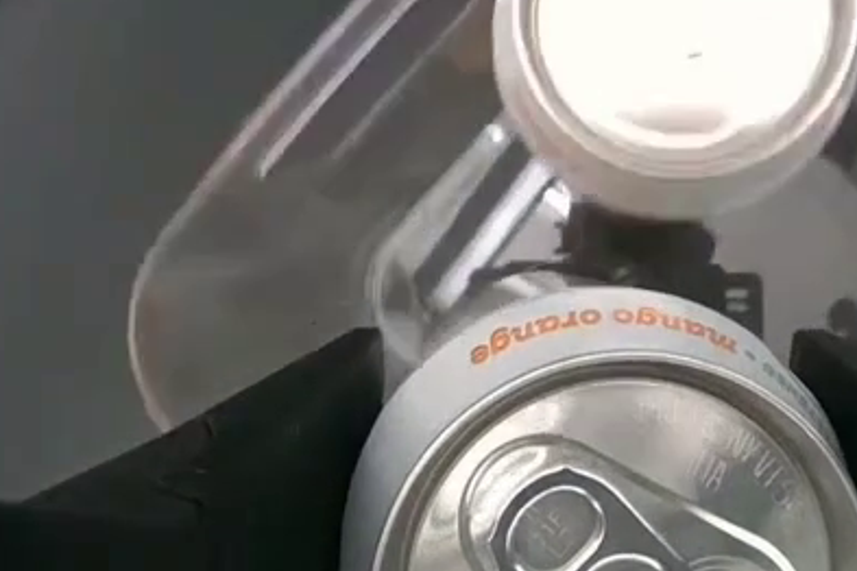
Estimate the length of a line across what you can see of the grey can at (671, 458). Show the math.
Actual span ≈ 5.4 cm
Endpoints: (360, 458), (840, 458)
Span in the image = 840 - 360 = 480 px
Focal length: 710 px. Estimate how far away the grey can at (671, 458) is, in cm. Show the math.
Distance = focal length · actual span / span in the image = 710 · 5.4 / 480 = 8.0 cm
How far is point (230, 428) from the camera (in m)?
0.07
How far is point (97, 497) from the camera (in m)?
0.06
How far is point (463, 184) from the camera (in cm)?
23.5
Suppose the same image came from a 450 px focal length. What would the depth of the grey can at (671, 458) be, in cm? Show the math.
Distance = focal length · actual span / span in the image = 450 · 5.4 / 480 = 5.1 cm
